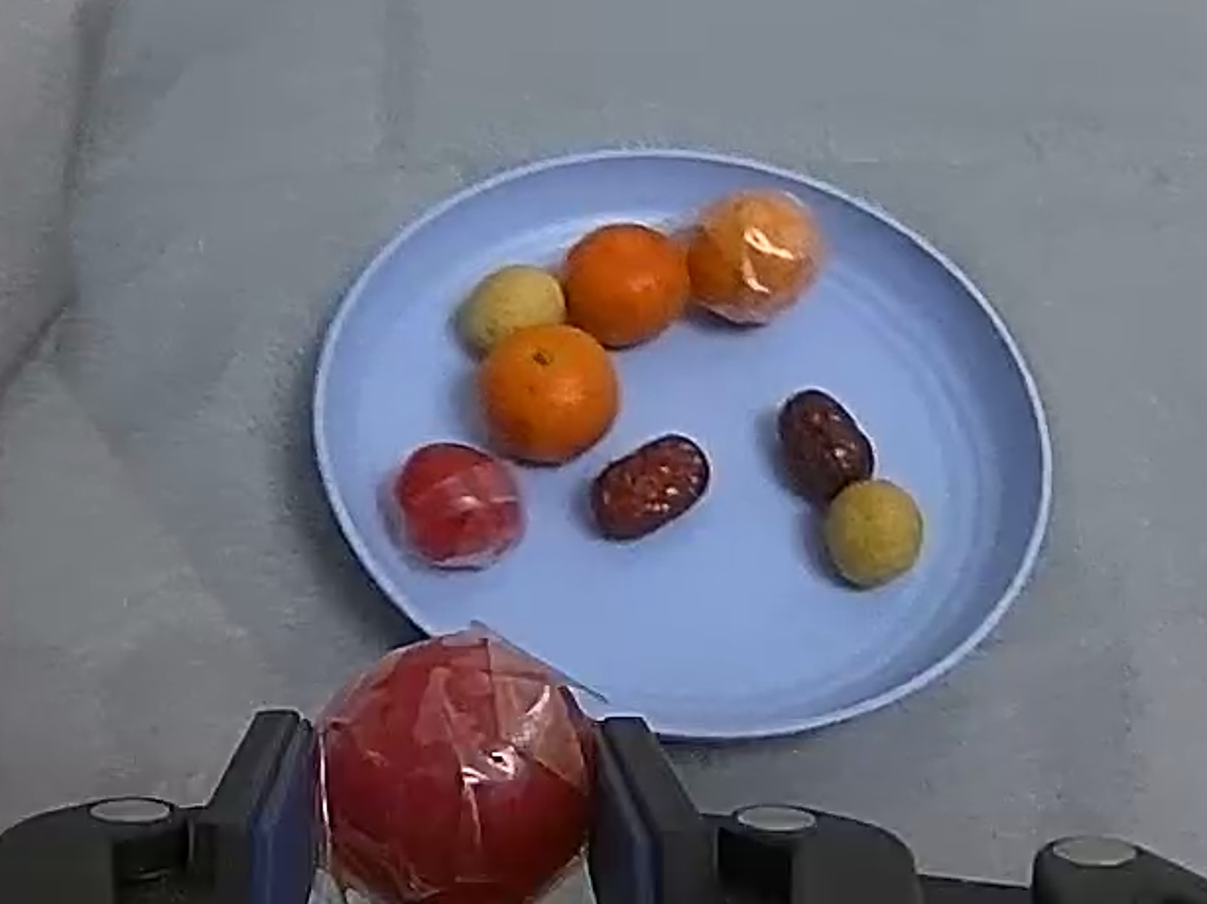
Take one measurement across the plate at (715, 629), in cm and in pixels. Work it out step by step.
Real size ≈ 20.0 cm
Edge pixels: (351, 290), (1024, 580)
Size in pixels = √((1024 - 351)² + (580 - 290)²) = 733 px
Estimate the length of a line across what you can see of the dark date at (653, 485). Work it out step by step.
Real size ≈ 3.4 cm
Edge pixels: (593, 519), (706, 456)
Size in pixels = √((706 - 593)² + (519 - 456)²) = 129 px
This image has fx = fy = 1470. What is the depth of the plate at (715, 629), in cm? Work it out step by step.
Distance from the camera = focal length × real size / size in pixels = 1470 × 20.0 / 733 = 40.1 cm
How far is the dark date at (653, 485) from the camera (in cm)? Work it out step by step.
Distance from the camera = focal length × real size / size in pixels = 1470 × 3.4 / 129 = 38.7 cm
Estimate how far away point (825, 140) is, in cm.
49.0
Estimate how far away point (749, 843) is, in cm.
10.7
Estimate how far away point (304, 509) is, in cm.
38.9
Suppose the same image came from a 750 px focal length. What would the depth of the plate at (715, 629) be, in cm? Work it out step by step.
Distance from the camera = focal length × real size / size in pixels = 750 × 20.0 / 733 = 20.5 cm
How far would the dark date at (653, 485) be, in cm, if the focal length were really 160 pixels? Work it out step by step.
Distance from the camera = focal length × real size / size in pixels = 160 × 3.4 / 129 = 4.2 cm
